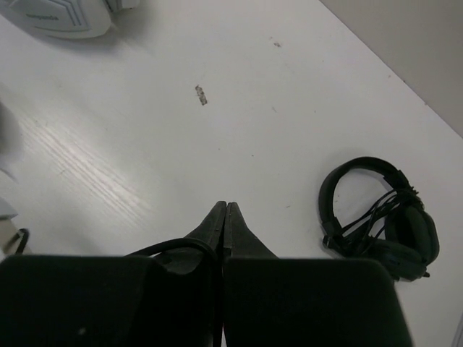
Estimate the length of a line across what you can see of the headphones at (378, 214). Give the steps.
Actual span ≈ 17.6 cm
Endpoints: (320, 188), (438, 242)
Span in pixels = sqrt((438 - 320)^2 + (242 - 188)^2) = 130 px
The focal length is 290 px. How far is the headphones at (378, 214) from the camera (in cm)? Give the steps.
Distance from the camera = focal length * actual span / span in pixels = 290 * 17.6 / 130 = 39.3 cm
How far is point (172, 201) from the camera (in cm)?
36.7
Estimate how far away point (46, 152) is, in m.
0.336
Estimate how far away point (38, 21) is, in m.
0.329
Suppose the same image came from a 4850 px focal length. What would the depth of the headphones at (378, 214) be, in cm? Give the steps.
Distance from the camera = focal length * actual span / span in pixels = 4850 * 17.6 / 130 = 656.6 cm
